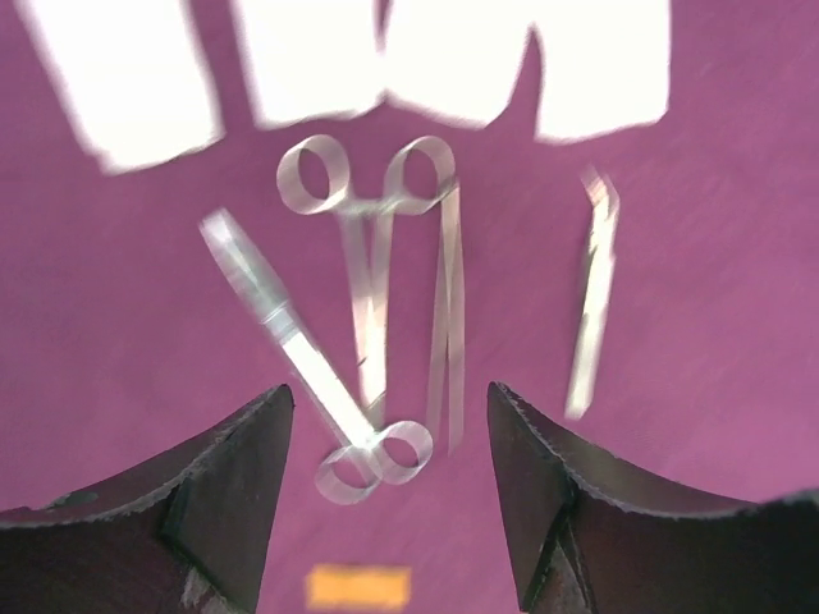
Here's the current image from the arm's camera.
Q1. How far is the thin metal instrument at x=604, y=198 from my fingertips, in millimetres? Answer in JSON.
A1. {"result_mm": 129}

